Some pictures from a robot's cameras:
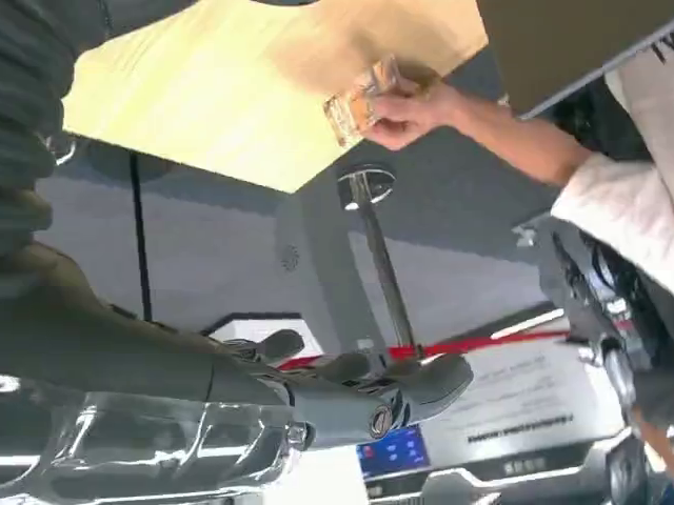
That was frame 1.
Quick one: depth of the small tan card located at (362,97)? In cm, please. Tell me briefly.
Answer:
Maybe 50.5 cm.
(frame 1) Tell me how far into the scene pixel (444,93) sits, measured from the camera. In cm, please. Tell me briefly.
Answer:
Estimated at 51.5 cm.
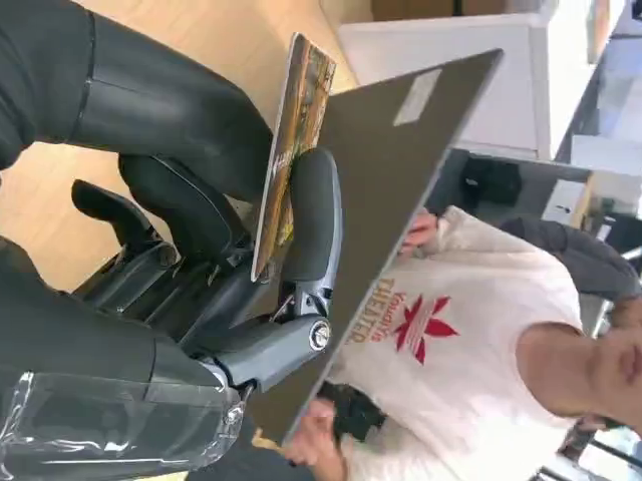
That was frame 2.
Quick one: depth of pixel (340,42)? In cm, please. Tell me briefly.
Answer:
That's 57.7 cm.
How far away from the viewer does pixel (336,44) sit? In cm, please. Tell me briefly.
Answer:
Pixel (336,44) sits about 57.6 cm away.
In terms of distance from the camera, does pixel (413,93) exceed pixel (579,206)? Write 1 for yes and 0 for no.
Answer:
0
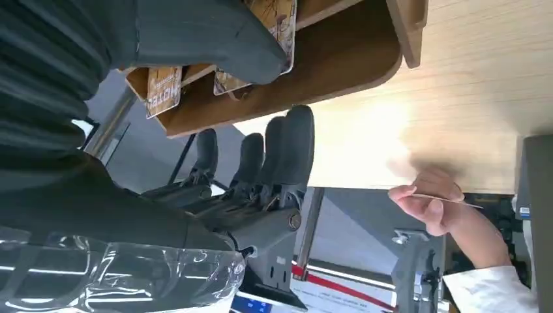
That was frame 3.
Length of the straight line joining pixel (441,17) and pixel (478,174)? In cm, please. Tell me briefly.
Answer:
Somewhere around 28.7 cm.
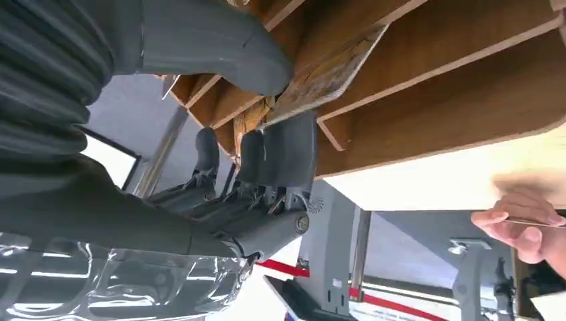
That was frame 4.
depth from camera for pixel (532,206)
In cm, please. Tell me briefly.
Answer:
Roughly 36.4 cm.
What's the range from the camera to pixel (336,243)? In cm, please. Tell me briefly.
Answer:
Maybe 136.9 cm.
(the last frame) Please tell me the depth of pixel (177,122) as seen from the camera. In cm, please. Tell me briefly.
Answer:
Pixel (177,122) sits about 129.8 cm away.
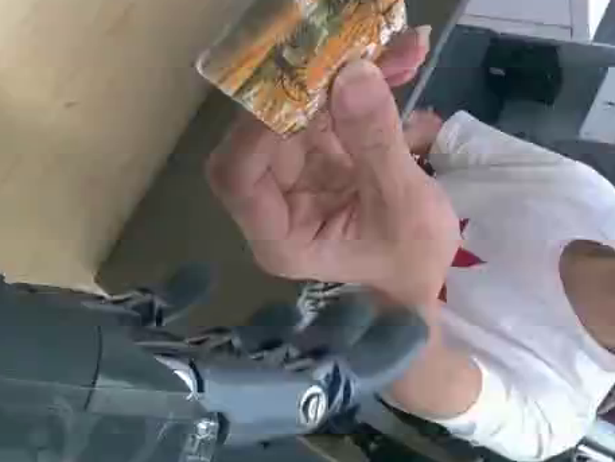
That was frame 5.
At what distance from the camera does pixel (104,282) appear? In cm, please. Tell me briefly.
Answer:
50.4 cm.
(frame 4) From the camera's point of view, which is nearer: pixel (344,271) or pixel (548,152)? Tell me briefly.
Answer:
Pixel (548,152) is closest.
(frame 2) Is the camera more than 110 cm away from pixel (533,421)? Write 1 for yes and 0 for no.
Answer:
0
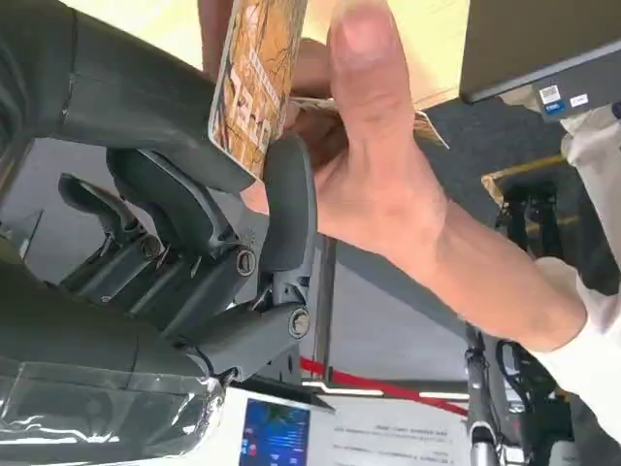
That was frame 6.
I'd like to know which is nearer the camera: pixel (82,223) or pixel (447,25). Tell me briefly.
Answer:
Should be pixel (447,25).
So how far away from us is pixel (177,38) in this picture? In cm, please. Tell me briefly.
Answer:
45.4 cm, roughly.
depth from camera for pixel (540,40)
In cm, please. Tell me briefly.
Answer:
The depth is 18.0 cm.
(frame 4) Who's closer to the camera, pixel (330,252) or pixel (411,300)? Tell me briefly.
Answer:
Pixel (330,252).
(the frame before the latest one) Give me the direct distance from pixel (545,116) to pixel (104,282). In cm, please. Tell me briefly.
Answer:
218.4 cm or so.
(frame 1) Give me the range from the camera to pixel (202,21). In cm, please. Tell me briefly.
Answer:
39.4 cm or so.
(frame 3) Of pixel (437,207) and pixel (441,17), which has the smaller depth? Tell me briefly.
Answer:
Pixel (441,17) is in front.
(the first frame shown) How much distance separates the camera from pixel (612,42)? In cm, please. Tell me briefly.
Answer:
Estimated at 18.1 cm.
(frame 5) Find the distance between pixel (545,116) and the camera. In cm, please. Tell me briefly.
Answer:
Close to 231.3 cm.
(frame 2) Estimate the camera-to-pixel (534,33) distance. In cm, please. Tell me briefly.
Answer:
Close to 43.2 cm.
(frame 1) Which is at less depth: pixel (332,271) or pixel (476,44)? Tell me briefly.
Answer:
Pixel (476,44), it seems.
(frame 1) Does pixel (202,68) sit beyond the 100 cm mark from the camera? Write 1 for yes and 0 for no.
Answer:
0
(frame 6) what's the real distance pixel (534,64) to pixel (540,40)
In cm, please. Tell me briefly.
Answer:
1.7 cm
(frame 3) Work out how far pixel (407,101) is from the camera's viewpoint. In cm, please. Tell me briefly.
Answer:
Close to 31.4 cm.
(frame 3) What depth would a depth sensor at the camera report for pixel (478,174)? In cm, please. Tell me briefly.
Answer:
Close to 40.7 cm.
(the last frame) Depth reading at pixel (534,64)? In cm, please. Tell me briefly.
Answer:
Its depth is about 17.1 cm.
